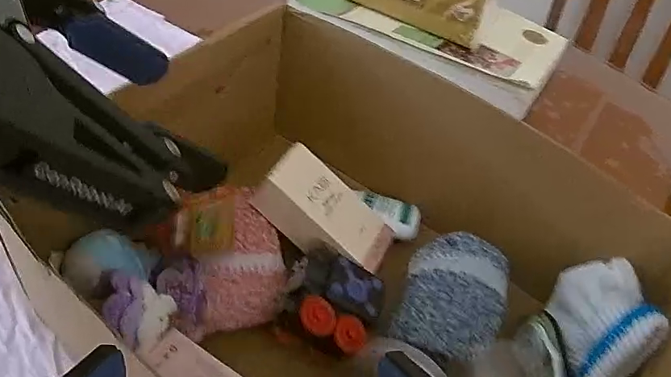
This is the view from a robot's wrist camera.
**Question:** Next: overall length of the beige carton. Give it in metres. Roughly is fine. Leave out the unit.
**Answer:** 0.08

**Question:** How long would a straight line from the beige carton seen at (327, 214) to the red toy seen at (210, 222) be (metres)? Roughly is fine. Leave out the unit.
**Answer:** 0.06

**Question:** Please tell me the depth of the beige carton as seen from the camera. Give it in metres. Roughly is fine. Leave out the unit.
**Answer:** 0.32

